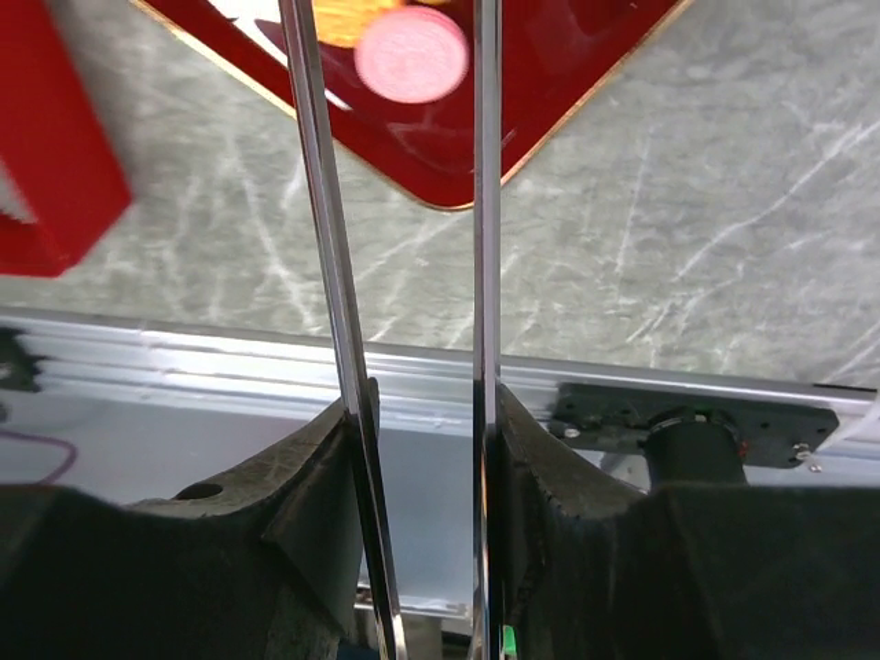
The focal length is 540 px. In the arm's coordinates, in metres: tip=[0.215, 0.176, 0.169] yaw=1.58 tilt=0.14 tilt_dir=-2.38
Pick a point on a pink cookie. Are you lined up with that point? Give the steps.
Pink cookie: pixel (411, 55)
Where the gripper would land: (474, 140)
Error right in the picture ≈ -0.025 m
Error up in the picture ≈ 0.044 m
Picture right, in the arm's axes = (cos(yaw), sin(yaw)) = (cos(1.58), sin(1.58)) = (-0.009, 1.000)
Picture up, in the arm's axes = (-sin(yaw), cos(yaw)) = (-1.000, -0.009)
Move = error right × picture right + error up × picture up = -0.025 × (-0.009, 1.000) + 0.044 × (-1.000, -0.009) = (-0.044, -0.025) m
Goal = tip + move = (0.215, 0.176) + (-0.044, -0.025) = (0.171, 0.151) m
Length of the move = √((-0.044)² + (-0.025)²) = 0.051 m
Lined up (within 0.02 m)? 0.051 ≥ 0.02, so no
